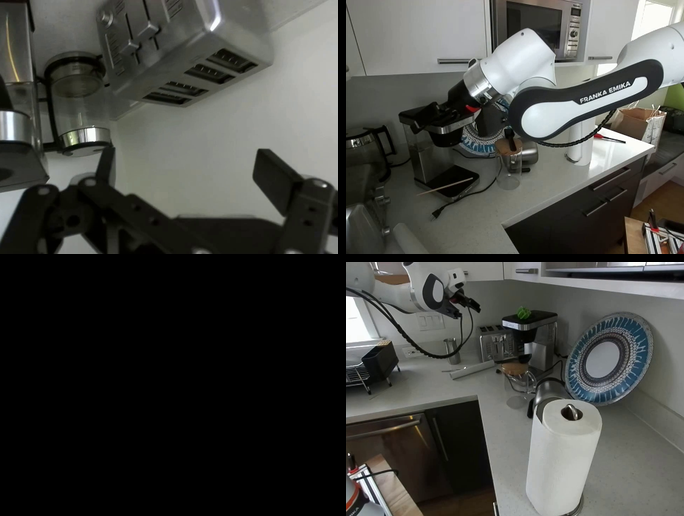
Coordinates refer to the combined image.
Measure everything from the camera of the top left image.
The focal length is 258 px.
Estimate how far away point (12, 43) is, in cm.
43.2
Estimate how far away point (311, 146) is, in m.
0.541
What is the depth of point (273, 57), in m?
0.577
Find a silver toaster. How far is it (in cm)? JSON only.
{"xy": [180, 53], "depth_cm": 43.4}
